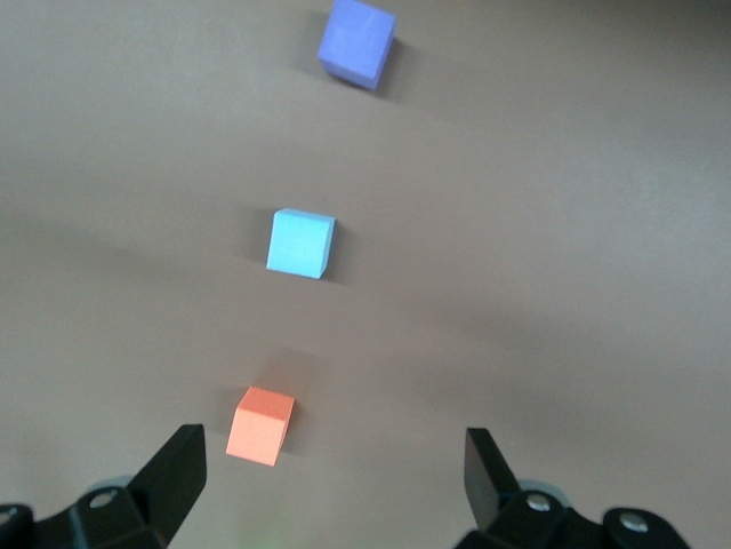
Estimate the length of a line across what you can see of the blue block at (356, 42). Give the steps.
Actual size: about 6.4 cm
Edge pixels: (324, 32), (388, 53)
Size in pixels = sqrt((388 - 324)^2 + (53 - 32)^2) = 67 px
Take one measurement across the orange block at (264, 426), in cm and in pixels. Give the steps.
Actual size: about 6.1 cm
Edge pixels: (234, 418), (284, 432)
Size in pixels = sqrt((284 - 234)^2 + (432 - 418)^2) = 52 px
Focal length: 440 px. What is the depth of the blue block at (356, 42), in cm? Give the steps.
Distance from the camera = focal length * actual size / size in pixels = 440 * 6.4 / 67 = 42.0 cm
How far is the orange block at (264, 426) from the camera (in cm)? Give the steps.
Distance from the camera = focal length * actual size / size in pixels = 440 * 6.1 / 52 = 51.6 cm
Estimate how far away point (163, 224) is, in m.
0.526
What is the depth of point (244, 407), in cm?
52.4
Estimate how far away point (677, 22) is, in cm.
46.6
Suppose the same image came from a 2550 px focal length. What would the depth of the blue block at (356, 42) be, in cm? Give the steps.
Distance from the camera = focal length * actual size / size in pixels = 2550 * 6.4 / 67 = 243.6 cm
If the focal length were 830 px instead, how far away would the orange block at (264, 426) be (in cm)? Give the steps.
Distance from the camera = focal length * actual size / size in pixels = 830 * 6.1 / 52 = 97.4 cm
